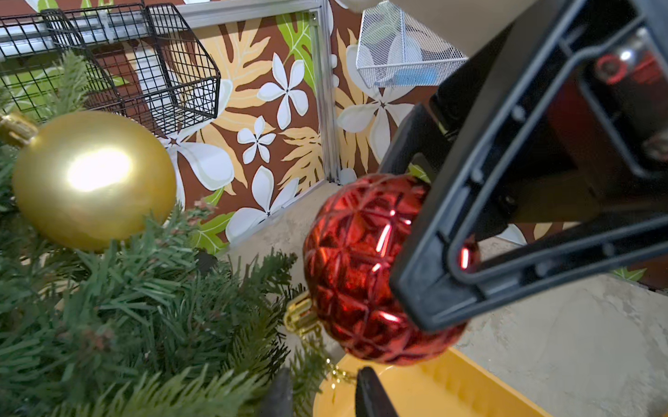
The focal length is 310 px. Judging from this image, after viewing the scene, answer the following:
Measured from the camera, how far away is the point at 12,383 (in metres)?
0.105

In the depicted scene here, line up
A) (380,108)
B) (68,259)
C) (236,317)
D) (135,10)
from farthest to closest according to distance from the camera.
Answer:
(380,108), (135,10), (236,317), (68,259)

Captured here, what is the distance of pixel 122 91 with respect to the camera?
0.439 m

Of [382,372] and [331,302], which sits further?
[382,372]

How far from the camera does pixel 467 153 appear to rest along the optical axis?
71mm

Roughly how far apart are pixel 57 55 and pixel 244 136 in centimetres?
30.5

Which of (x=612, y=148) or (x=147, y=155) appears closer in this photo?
(x=612, y=148)

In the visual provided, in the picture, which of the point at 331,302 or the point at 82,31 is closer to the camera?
the point at 331,302

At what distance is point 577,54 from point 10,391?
19.4 cm

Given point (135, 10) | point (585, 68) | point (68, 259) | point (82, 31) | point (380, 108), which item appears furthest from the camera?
point (380, 108)

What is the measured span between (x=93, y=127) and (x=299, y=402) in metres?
0.123

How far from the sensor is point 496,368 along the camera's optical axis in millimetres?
386

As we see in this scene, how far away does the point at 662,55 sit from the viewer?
0.222ft

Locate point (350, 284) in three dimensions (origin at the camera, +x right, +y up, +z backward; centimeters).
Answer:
(0.4, -1.9, -8.2)

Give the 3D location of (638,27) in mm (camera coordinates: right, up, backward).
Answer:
(64, 36, -67)

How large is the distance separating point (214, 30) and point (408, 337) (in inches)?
22.99

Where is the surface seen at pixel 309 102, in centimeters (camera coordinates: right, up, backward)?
(-6.1, 23.9, -74.5)

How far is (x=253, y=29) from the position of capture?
1.887 feet

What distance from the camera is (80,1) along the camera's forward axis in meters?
0.379

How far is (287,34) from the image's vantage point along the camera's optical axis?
640mm

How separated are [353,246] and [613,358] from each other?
1.583 ft

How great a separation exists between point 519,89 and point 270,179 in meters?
0.673

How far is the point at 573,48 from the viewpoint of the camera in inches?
2.84
